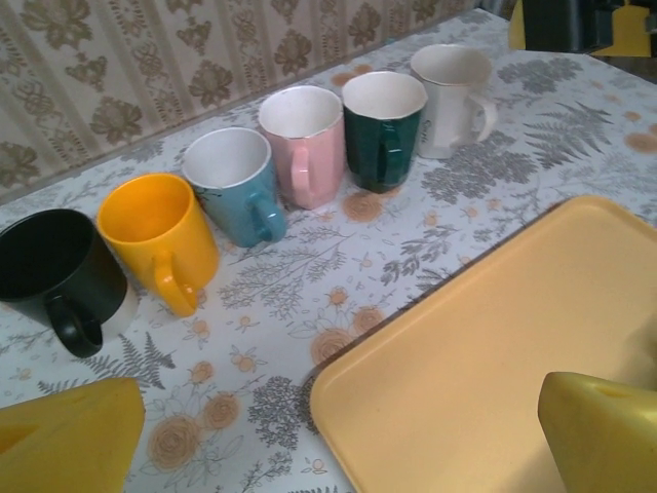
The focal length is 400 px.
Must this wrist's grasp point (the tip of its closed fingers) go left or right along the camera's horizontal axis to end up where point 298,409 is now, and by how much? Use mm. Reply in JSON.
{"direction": "left", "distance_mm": 29}

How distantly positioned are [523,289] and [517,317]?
32mm

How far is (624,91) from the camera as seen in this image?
560mm

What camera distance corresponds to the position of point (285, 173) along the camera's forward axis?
39.3 centimetres

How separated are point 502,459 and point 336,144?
297 millimetres

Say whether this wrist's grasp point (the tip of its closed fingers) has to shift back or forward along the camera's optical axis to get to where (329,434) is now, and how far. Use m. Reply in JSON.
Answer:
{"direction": "forward", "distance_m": 0.210}

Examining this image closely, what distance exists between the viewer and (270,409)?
325mm

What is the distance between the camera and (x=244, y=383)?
0.34 meters

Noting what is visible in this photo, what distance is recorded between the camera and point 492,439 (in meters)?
0.30

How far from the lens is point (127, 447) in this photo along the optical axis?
8.9cm

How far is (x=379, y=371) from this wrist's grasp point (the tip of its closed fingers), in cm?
25.3

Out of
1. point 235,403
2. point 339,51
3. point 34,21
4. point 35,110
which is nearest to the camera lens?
point 235,403

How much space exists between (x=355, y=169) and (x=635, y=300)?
296 mm

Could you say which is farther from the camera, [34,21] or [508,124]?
[508,124]

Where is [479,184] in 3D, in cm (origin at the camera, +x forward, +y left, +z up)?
(46.5, -17.3, 7.3)

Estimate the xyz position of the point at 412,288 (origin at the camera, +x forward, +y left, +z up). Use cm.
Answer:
(38.6, -7.7, -3.9)

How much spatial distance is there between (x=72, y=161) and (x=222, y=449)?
451mm

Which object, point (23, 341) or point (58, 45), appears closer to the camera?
point (23, 341)

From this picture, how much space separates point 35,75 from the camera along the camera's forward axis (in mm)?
460

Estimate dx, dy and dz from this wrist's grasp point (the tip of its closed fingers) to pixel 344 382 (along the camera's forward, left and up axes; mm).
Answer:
(235, -8, -77)

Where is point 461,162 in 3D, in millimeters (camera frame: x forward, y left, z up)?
(489, -159, 103)

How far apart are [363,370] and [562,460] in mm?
257

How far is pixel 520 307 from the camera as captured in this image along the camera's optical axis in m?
0.36

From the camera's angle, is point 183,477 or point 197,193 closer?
point 183,477

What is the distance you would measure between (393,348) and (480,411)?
0.08m

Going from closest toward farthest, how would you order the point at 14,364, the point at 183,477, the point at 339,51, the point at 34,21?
the point at 183,477
the point at 14,364
the point at 34,21
the point at 339,51

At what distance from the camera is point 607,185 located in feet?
1.49
